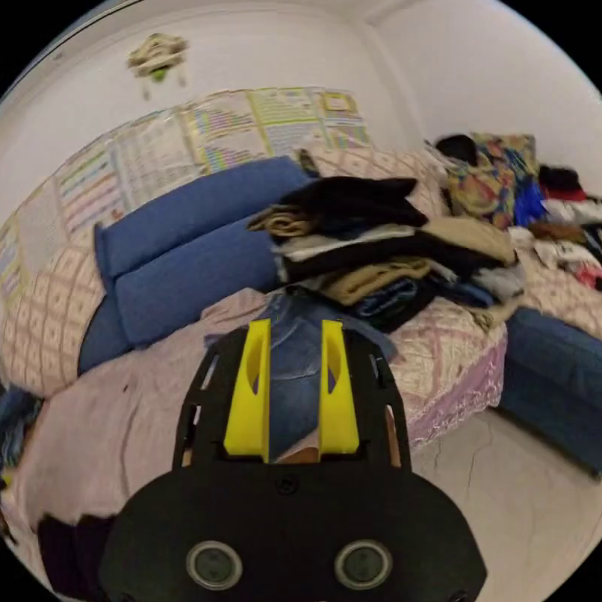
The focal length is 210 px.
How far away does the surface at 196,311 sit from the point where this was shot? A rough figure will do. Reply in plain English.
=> Looks like 97 centimeters.
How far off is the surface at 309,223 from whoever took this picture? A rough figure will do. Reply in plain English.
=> Somewhere near 51 centimeters.
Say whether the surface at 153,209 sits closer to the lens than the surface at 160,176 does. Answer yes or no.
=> Yes
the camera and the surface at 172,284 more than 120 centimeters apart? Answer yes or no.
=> No
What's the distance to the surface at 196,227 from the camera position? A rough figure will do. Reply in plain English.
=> Depth: 102 centimeters.
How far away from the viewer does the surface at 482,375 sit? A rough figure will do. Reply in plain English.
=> About 53 centimeters from the camera.
